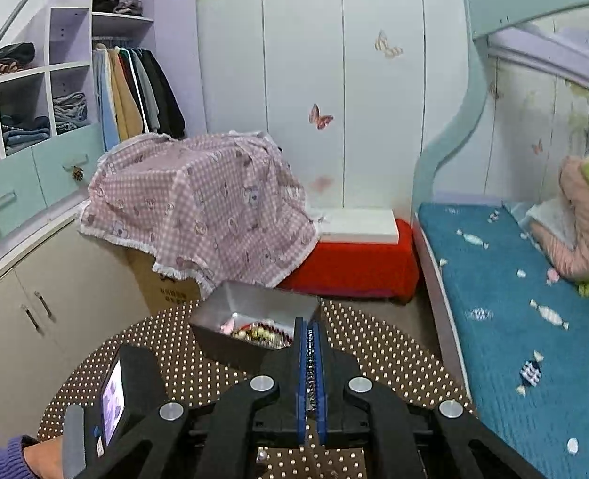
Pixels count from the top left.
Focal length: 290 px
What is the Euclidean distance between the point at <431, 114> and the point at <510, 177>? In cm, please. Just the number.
57.3
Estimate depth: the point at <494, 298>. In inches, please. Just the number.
30.0
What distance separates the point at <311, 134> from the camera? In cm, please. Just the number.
142.2
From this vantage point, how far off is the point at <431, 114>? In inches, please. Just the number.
48.6
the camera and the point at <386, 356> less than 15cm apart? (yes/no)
no
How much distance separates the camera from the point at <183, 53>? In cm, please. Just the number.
123.2
